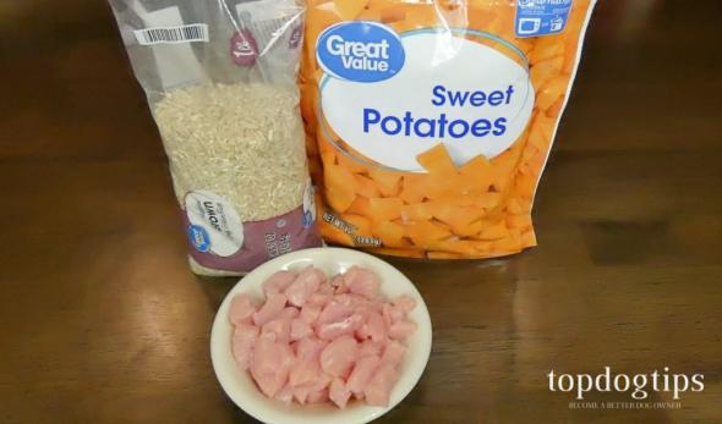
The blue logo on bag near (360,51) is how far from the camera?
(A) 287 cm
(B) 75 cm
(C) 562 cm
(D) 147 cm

B

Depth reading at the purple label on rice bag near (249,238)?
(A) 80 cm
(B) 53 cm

A

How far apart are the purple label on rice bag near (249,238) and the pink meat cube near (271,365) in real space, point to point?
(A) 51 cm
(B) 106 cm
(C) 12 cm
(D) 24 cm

C

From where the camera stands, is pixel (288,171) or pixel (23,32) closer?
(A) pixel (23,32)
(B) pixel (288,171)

B

